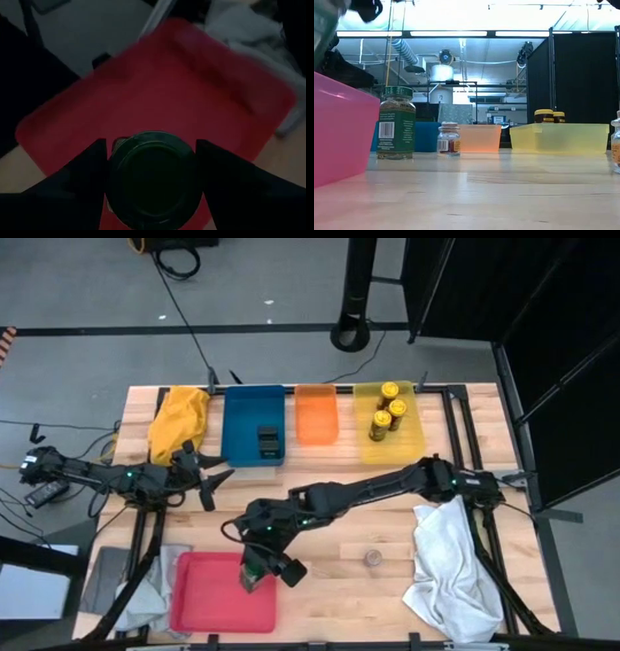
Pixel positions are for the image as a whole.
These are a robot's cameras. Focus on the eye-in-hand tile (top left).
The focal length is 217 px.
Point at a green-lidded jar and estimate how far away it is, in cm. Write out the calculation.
Location: (152, 169)
Edge pixels: (107, 180), (201, 180)
Span in the image = 201 − 107 = 94 px
Real span ≈ 4.1 cm
Distance from the camera = focal length × real span ÷ span in the image = 217 × 4.1 ÷ 94 = 9.5 cm
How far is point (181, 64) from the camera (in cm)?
33.1
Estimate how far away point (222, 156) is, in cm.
8.4
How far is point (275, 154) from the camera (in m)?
0.273
